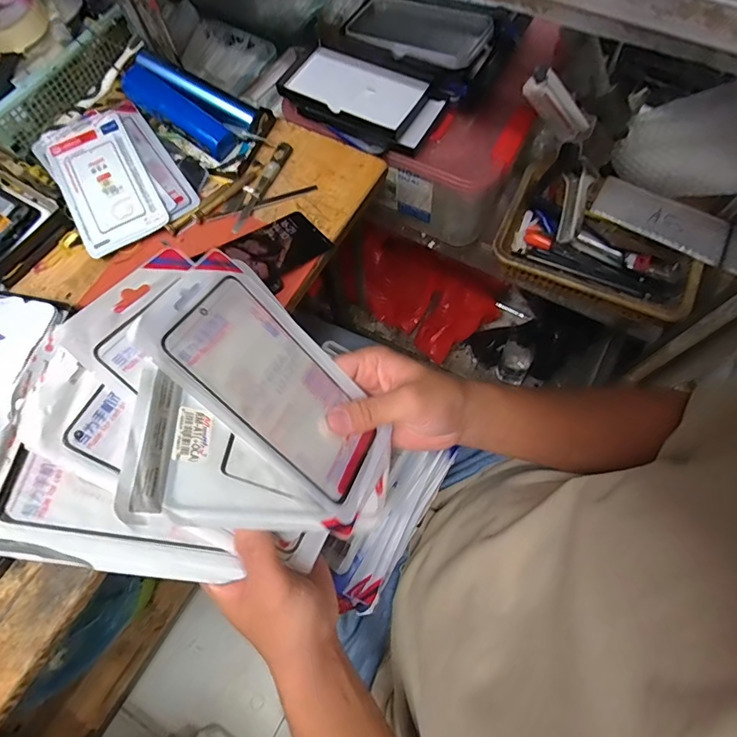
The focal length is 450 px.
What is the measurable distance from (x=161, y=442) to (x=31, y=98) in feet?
1.698

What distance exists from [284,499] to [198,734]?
3.131 feet

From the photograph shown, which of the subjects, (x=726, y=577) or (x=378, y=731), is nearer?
(x=726, y=577)

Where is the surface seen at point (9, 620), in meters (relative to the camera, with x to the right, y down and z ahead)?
(-0.300, 0.210, 0.378)

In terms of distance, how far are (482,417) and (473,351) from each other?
27.97 inches

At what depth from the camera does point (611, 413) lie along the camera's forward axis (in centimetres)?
38.1

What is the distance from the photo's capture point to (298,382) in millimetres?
309

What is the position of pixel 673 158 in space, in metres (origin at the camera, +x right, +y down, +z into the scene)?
(0.382, -0.263, 0.567)

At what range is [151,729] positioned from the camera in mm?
934

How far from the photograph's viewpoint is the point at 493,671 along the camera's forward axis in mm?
289

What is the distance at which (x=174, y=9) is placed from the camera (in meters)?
0.724

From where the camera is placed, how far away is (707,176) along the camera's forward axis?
1.850ft

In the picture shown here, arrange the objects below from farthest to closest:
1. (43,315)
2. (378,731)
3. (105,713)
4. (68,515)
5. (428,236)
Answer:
(105,713)
(428,236)
(43,315)
(378,731)
(68,515)

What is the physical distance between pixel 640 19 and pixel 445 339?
0.746m

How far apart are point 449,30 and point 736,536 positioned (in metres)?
0.636

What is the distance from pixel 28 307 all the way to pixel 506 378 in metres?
0.836

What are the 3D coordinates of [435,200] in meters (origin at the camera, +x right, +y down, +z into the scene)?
(0.092, -0.230, 0.620)

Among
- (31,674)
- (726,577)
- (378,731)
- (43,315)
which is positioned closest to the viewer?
(726,577)

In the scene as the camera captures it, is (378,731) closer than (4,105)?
Yes

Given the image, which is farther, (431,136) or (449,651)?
(431,136)

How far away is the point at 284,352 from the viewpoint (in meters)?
0.308

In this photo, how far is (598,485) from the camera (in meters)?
0.319

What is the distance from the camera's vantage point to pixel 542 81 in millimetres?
528
